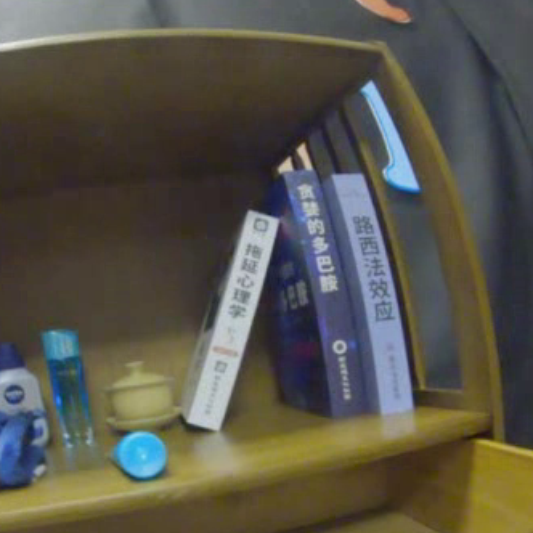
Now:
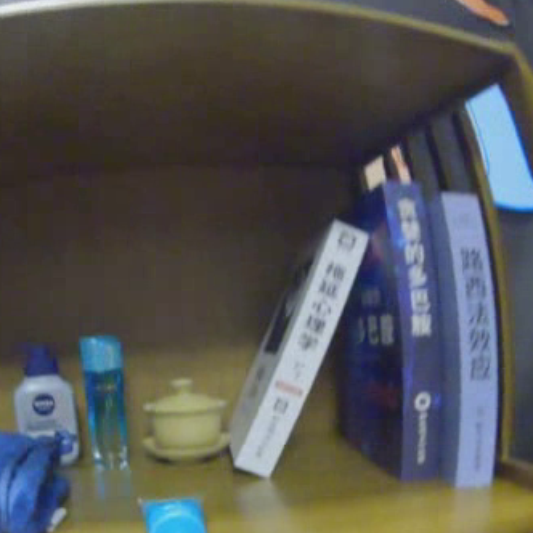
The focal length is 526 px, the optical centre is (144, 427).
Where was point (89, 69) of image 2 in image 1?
[33, 100]
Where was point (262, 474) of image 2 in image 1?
[212, 427]
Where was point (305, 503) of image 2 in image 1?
[251, 438]
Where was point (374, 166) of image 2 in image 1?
[284, 164]
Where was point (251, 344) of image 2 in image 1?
[192, 329]
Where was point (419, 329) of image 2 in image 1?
[328, 287]
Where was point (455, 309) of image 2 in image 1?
[354, 266]
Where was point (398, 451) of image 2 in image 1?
[327, 393]
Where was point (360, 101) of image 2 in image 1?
[263, 108]
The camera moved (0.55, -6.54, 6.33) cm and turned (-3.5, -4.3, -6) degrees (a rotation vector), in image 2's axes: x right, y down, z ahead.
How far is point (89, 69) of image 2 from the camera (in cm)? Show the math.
In image 1: (33, 100)
Lens distortion: too large to triangulate
Estimated depth ≈ 30.1 cm
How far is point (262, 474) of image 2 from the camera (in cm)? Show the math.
In image 1: (212, 427)
Lens distortion: too large to triangulate
Estimated depth ≈ 43.6 cm
